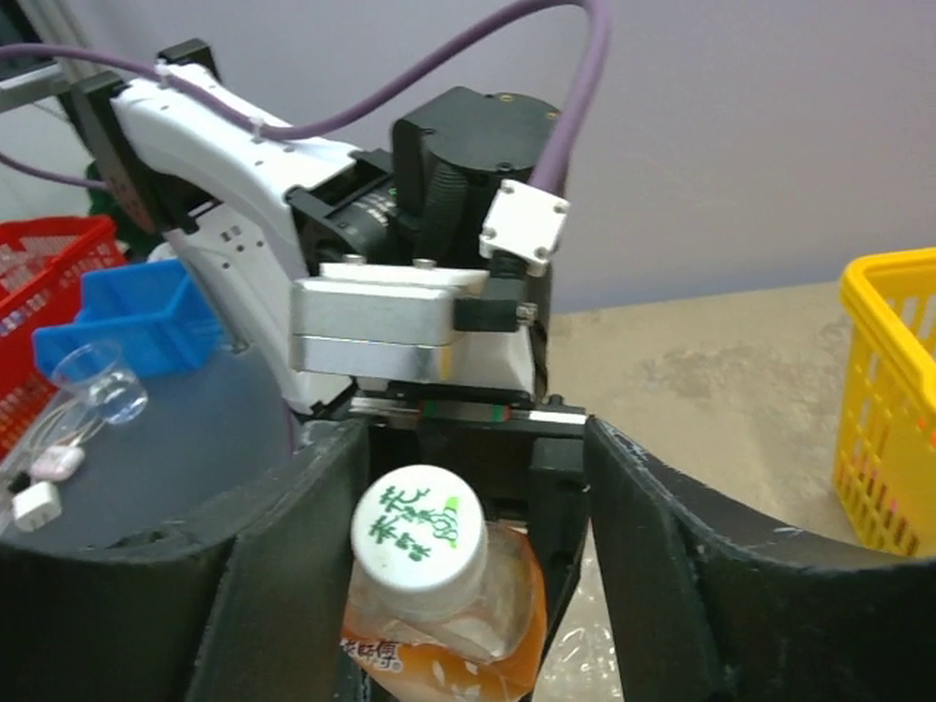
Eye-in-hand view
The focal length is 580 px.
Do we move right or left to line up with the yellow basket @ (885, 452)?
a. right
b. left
a
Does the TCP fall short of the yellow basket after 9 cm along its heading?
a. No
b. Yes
b
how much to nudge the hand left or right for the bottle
Left by 0.6 cm
